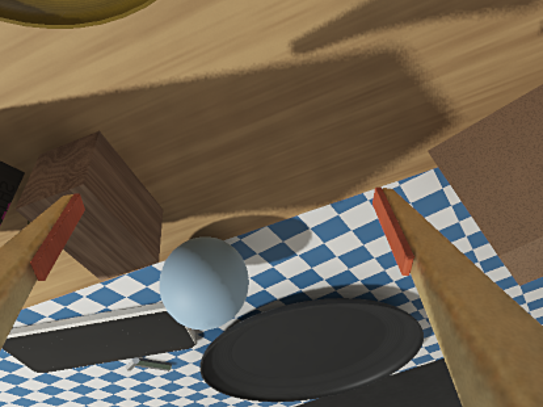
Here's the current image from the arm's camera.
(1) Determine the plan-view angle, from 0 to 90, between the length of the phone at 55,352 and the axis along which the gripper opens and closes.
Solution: 7 degrees.
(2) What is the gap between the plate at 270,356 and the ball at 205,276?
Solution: 62 millimeters.
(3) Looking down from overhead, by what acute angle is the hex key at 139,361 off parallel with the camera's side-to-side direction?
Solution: 35 degrees.
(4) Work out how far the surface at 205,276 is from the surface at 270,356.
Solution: 225 millimeters.
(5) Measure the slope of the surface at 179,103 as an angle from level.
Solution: 0 degrees.
